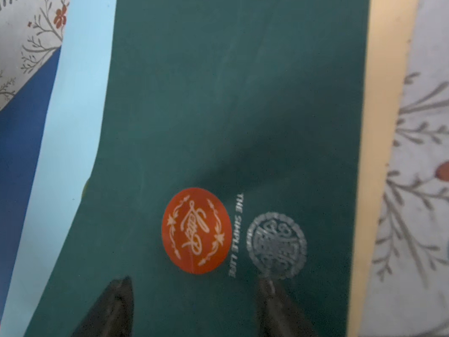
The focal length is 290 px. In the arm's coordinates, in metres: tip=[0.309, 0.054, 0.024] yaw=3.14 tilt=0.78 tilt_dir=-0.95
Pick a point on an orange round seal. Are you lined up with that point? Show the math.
Orange round seal: pixel (196, 230)
Spot straight below the gripper: (214, 284)
Gap right in the picture ≈ -0.007 m
Gap up in the picture ≈ 0.018 m
Picture right, in the arm's axes = (cos(yaw), sin(yaw)) = (cos(3.14), sin(3.14)) = (-1.000, 0.002)
Picture up, in the arm's axes = (-sin(yaw), cos(yaw)) = (-0.002, -1.000)
Move = gap right × picture right + gap up × picture up = -0.007 × (-1.000, 0.002) + 0.018 × (-0.002, -1.000) = (0.007, -0.018) m
Target = tip + move = (0.309, 0.054) + (0.007, -0.018) = (0.316, 0.036) m
Length of the move = √(0.007² + (-0.018)²) = 0.019 m
Lined up (within 0.02 m)? 0.019 < 0.02, so yes
